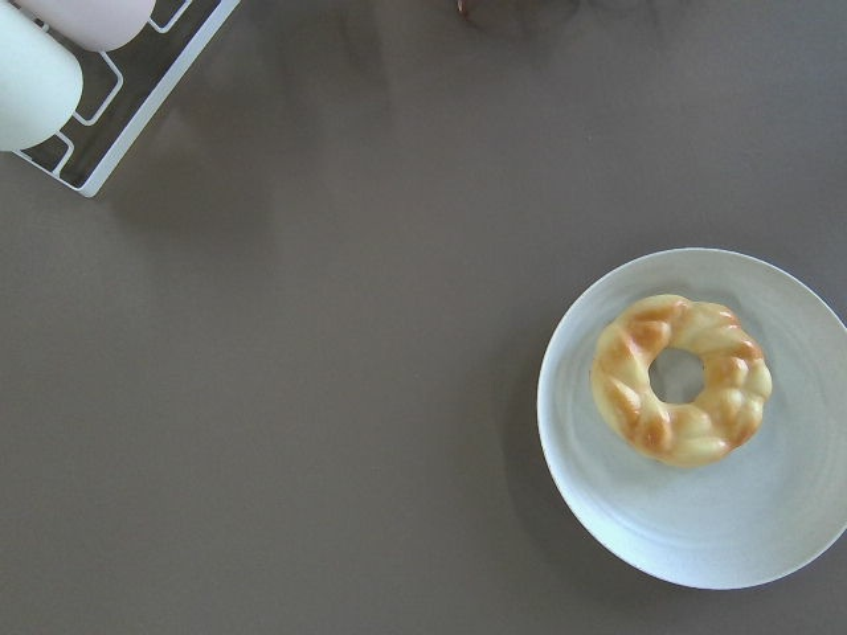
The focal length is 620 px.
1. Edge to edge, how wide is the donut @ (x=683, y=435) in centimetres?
around 9.8cm
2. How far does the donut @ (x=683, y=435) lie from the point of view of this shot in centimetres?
around 35.5cm
